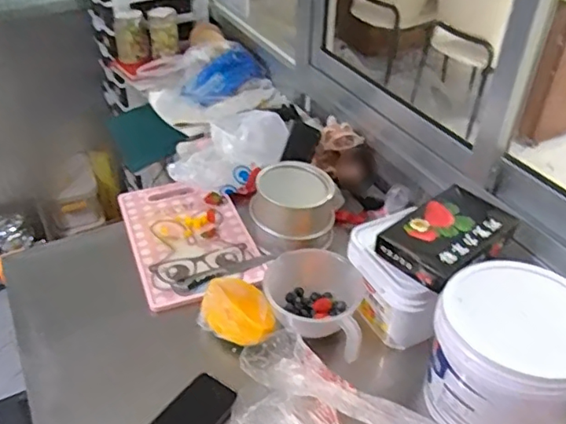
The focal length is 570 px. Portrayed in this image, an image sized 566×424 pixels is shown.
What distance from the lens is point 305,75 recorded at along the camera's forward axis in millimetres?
1420

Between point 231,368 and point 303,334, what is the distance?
0.12m

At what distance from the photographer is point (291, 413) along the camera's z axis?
0.76 m

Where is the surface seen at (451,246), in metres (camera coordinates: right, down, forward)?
(0.240, 0.050, 0.826)

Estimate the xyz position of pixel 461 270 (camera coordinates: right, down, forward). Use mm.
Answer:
(238, 79, 771)

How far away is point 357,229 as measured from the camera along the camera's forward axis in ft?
2.99

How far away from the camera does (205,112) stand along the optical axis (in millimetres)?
1486

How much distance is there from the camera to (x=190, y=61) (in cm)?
160.2

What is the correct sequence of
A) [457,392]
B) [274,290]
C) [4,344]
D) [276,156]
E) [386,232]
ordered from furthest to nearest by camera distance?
[4,344], [276,156], [274,290], [386,232], [457,392]

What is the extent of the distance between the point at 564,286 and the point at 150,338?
61.2 cm

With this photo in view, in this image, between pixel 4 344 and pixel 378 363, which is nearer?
pixel 378 363

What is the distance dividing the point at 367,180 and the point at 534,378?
0.69 m

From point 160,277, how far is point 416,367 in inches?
18.22

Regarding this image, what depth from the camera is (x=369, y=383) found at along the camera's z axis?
0.92 meters

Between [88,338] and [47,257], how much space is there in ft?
0.90

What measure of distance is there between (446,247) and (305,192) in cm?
29.2

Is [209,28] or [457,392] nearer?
[457,392]

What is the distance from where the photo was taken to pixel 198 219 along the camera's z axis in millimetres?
1125

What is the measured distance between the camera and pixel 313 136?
3.941 feet

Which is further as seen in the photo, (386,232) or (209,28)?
(209,28)

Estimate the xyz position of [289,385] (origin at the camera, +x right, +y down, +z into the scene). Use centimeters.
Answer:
(0.9, 24.2, 77.6)

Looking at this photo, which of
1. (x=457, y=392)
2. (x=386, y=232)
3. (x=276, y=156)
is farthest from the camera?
(x=276, y=156)

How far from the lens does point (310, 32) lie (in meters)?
1.33
